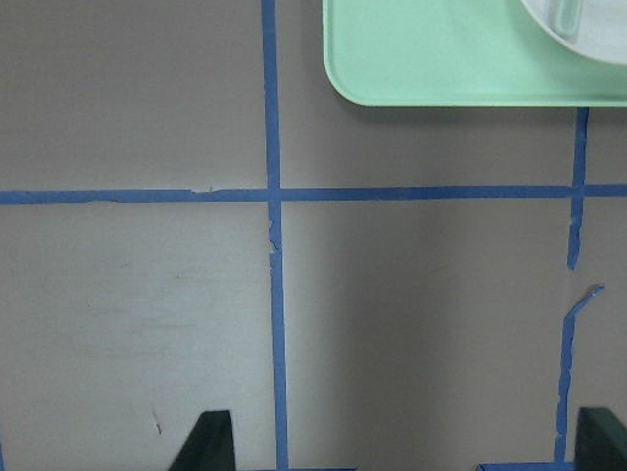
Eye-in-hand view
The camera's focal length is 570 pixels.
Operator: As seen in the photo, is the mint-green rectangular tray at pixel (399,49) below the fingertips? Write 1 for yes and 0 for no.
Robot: 0
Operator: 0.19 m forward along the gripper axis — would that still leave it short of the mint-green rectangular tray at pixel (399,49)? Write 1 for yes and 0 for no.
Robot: 1
